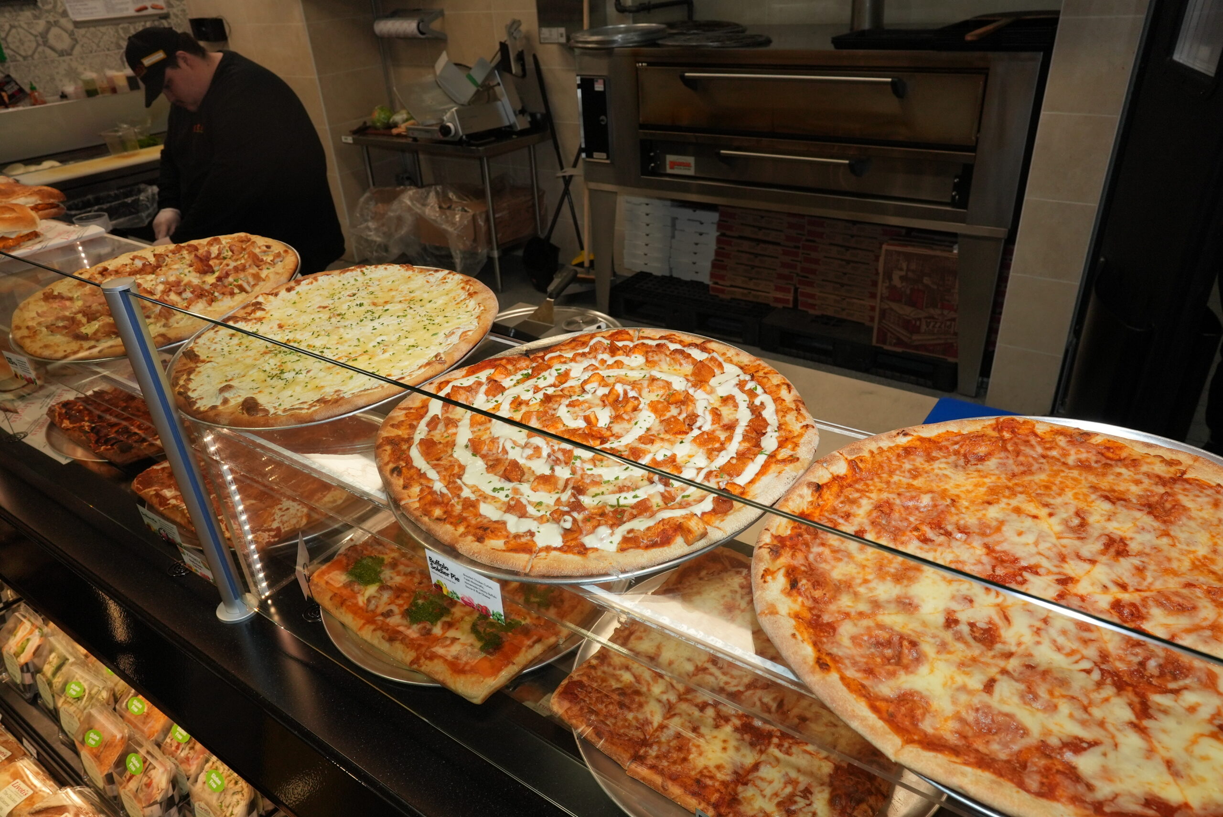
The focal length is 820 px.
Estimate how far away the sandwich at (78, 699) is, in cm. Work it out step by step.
Endpoints: (62, 727), (112, 684)
Physical size ≈ 11.2 cm
Size in pixels = sqrt((112 - 62)^2 + (727 - 684)^2) = 66 px
Distance = focal length * physical size / size in pixels = 820 * 11.2 / 66 = 139.2 cm
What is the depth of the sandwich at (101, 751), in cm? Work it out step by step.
Endpoints: (110, 708), (95, 785)
Physical size ≈ 12.8 cm
Size in pixels = sqrt((110 - 95)^2 + (785 - 708)^2) = 78 px
Distance = focal length * physical size / size in pixels = 820 * 12.8 / 78 = 134.6 cm
